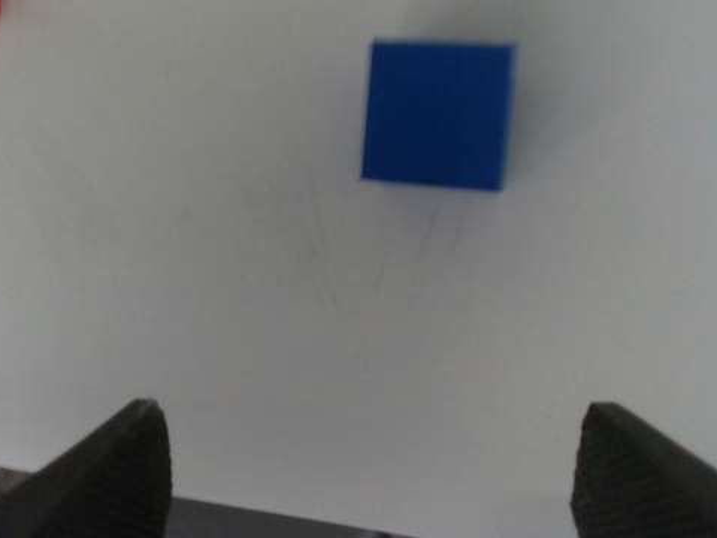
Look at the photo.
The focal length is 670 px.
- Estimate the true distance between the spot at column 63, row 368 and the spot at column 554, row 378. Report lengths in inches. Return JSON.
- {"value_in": 10}
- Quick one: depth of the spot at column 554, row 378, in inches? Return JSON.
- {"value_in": 12}
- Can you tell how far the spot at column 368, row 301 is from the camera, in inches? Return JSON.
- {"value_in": 12}
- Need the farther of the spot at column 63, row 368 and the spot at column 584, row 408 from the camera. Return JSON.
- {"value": "spot at column 63, row 368"}
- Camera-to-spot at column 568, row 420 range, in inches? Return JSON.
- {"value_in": 12}
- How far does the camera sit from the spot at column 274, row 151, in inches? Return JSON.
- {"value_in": 12}
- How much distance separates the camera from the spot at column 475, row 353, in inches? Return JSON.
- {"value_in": 12}
